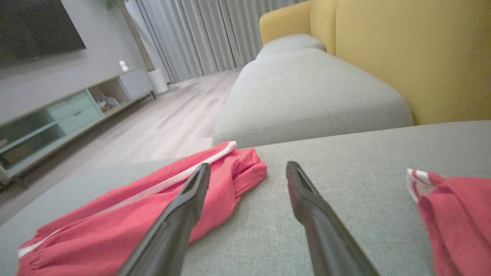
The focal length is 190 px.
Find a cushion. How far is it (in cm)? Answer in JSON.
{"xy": [304, 96], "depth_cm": 55.5}
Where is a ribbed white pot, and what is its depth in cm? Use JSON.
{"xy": [155, 75], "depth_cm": 295.8}
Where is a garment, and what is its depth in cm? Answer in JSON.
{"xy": [84, 243], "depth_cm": 17.8}
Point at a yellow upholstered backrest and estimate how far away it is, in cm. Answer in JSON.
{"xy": [416, 41], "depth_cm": 45.0}
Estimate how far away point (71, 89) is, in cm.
200.6
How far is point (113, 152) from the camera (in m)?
1.531
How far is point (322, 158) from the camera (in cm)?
28.7
